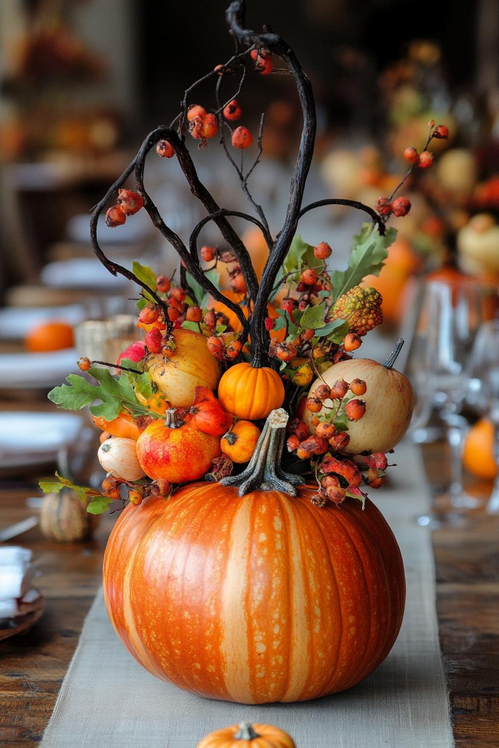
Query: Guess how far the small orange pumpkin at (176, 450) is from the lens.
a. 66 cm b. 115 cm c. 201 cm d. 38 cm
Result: b
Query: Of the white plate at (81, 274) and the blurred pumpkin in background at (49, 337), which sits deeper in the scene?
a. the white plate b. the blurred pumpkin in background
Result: a
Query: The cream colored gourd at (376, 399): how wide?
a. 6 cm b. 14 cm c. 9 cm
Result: c
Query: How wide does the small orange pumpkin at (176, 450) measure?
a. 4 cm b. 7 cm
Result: b
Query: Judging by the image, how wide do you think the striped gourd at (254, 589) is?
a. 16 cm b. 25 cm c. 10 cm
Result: b
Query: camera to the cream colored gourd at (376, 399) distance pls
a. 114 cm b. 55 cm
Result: a
